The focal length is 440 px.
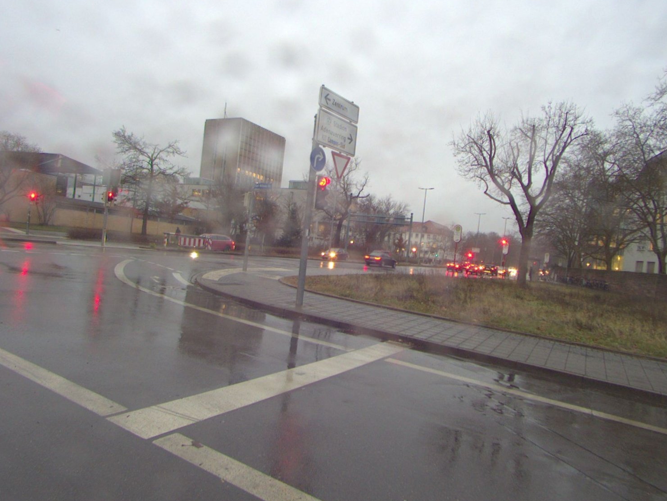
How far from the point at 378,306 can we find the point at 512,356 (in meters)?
4.62

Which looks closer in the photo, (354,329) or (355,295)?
(354,329)

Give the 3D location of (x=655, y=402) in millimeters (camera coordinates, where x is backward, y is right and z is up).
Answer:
(-6799, 4808, -2179)

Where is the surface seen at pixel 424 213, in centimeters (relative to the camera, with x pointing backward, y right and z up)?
(-7329, 1474, 584)

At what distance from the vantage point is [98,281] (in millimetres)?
11258

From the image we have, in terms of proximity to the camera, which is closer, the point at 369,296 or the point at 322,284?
the point at 369,296

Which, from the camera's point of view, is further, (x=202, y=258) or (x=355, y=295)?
(x=202, y=258)

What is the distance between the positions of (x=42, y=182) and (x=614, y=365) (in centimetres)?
4886

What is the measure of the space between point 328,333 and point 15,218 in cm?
5421

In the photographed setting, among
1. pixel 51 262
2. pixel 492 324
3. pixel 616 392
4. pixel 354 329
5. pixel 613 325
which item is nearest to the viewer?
pixel 616 392

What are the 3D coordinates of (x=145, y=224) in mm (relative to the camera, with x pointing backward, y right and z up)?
(-55496, -23853, 3159)

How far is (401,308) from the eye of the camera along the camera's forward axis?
1200 cm

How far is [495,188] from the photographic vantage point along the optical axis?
25.4m

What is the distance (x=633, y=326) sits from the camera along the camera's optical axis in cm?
1160

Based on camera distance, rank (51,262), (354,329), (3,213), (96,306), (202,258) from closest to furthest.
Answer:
(96,306), (354,329), (51,262), (202,258), (3,213)

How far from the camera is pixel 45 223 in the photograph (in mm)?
46787

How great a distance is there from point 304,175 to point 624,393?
768 cm

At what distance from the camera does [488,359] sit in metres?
8.01

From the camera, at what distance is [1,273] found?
34.8 ft

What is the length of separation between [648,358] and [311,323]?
688cm

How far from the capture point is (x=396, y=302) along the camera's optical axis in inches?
498

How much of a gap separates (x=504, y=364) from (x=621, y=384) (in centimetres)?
170

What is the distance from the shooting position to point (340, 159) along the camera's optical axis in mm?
11551
